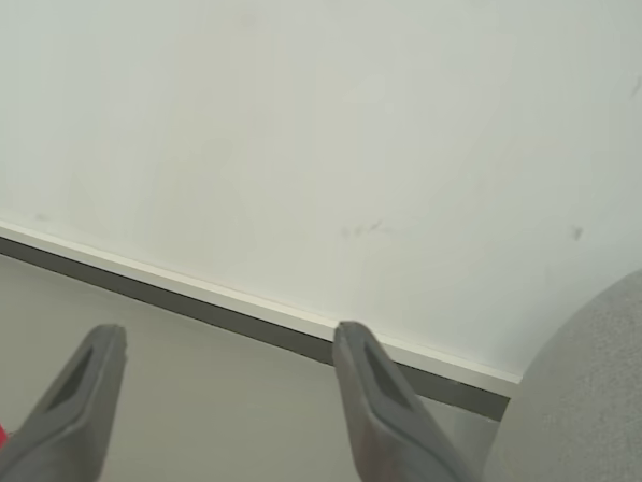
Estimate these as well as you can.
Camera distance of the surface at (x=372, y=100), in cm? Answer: around 51.8 cm
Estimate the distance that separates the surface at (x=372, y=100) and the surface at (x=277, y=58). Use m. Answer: around 0.100 m
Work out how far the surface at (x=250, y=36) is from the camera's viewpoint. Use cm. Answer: around 53.0 cm
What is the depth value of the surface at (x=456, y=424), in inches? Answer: around 23.3 in
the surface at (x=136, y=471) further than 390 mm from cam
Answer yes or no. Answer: yes
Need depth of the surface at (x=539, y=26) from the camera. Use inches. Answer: around 17.7 in
